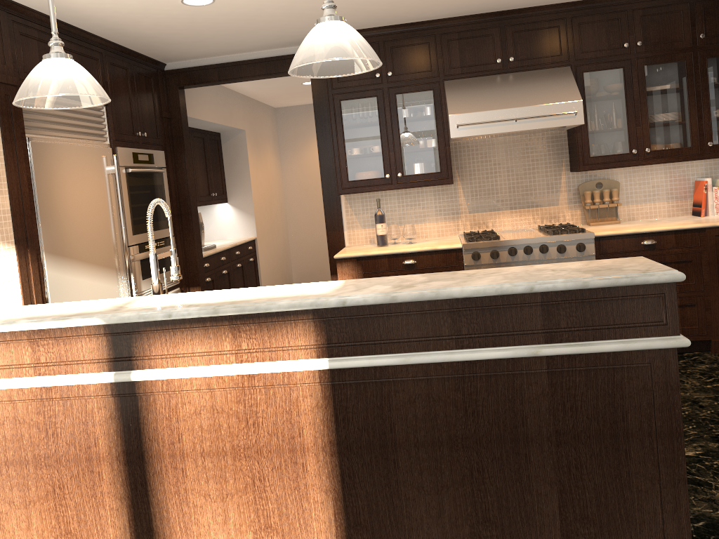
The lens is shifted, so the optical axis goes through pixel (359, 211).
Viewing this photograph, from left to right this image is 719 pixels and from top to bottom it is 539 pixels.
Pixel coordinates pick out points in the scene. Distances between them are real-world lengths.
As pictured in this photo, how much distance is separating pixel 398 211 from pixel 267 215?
3116 millimetres

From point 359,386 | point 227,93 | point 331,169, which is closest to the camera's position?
point 359,386

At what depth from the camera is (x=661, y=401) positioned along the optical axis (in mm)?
1745

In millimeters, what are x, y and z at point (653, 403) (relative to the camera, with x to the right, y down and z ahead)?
(830, 543, 1751)

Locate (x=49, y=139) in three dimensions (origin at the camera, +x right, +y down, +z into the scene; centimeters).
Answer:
(-182, -42, 364)

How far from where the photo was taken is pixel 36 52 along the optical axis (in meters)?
3.57

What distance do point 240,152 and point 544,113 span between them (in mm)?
3989

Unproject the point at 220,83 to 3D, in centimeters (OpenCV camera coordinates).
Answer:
(-119, -109, 530)

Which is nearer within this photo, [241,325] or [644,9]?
[241,325]

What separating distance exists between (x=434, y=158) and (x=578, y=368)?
123 inches

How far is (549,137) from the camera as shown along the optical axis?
4.94 metres

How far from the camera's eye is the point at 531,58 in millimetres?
4633

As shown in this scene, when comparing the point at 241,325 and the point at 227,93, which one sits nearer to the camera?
the point at 241,325

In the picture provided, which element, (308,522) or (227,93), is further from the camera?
(227,93)

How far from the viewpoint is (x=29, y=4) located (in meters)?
3.46

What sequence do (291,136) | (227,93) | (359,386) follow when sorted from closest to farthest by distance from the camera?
(359,386), (227,93), (291,136)

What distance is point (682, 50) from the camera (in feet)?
14.8

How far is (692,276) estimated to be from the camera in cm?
430

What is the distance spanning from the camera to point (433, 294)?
1788mm

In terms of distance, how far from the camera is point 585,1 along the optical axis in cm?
456

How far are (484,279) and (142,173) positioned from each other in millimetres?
3503

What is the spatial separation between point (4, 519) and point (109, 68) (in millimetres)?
3147

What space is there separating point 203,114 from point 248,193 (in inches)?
60.0
